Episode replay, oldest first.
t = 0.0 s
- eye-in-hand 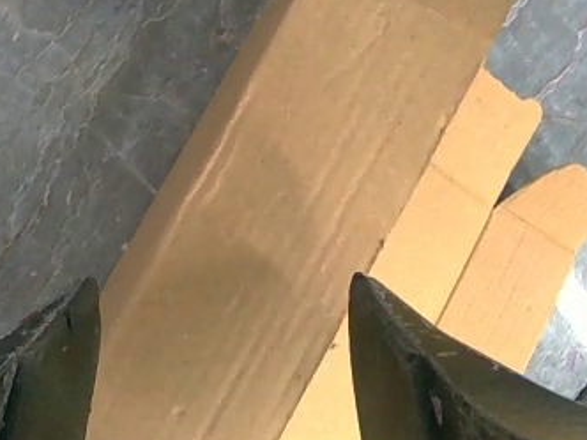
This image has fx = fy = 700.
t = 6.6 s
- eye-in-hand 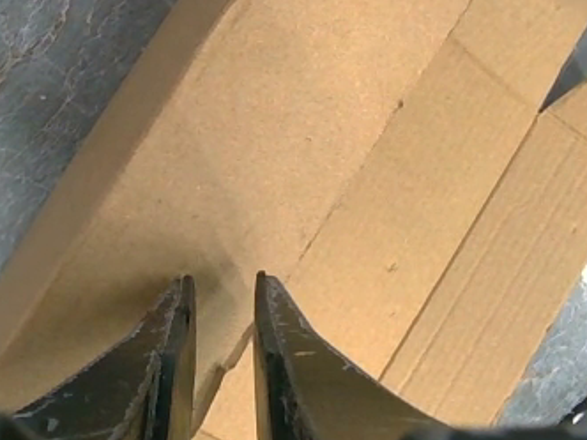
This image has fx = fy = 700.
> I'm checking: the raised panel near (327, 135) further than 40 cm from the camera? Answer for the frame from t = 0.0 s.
No
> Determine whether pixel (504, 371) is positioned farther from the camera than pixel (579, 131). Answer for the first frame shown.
No
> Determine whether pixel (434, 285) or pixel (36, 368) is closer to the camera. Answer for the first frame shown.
Pixel (36, 368)
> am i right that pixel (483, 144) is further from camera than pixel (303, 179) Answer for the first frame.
Yes
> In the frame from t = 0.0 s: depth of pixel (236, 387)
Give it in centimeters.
17.1 cm
